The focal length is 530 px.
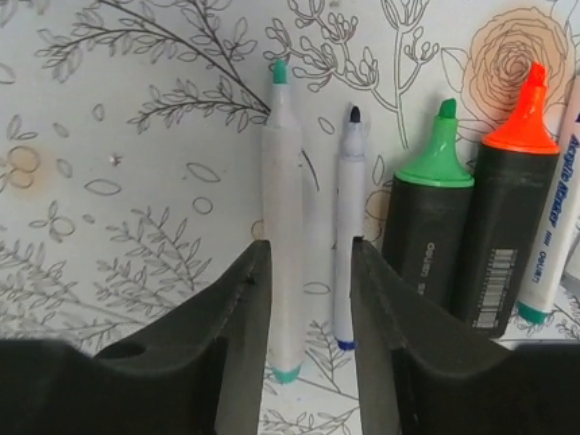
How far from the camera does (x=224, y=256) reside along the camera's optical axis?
185mm

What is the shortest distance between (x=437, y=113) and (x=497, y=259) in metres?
0.054

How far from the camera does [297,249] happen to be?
185 mm

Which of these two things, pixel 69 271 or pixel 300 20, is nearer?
pixel 300 20

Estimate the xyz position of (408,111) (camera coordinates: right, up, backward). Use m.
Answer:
(0.039, 0.036, -0.173)

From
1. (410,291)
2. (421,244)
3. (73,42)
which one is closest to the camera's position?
(410,291)

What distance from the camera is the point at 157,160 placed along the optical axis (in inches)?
6.70

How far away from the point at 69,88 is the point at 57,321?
0.080 meters

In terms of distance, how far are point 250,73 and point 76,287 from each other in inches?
3.64

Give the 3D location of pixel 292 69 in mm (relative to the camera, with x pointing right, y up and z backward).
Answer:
(1, 47, -164)

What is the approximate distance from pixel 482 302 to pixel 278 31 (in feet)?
0.383

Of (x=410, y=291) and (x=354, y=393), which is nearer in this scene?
(x=410, y=291)

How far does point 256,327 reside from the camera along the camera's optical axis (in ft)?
0.368

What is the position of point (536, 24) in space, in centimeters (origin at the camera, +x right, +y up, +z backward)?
(8.2, 6.4, -16.7)

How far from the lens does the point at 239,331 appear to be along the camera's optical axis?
0.089 meters

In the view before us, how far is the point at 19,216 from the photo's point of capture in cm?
17.2

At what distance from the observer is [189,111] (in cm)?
16.6

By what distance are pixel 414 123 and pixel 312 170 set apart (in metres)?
0.038

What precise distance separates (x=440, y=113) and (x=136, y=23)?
0.317 feet

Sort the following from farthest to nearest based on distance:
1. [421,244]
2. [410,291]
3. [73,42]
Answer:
[421,244], [73,42], [410,291]

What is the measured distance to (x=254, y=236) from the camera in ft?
0.601

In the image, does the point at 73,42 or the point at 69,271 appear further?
the point at 69,271

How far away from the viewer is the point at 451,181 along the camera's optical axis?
0.548 ft
